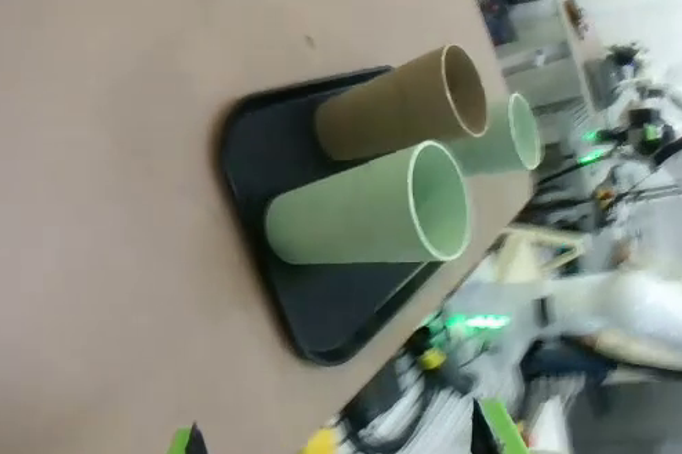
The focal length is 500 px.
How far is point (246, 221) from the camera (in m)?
0.404
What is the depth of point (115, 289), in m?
0.317
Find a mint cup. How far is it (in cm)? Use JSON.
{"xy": [396, 209], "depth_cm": 32.7}
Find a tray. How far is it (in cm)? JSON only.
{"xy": [332, 308], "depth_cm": 47.4}
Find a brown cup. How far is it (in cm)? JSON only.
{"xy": [430, 98], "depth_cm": 40.6}
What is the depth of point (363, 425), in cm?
71.3
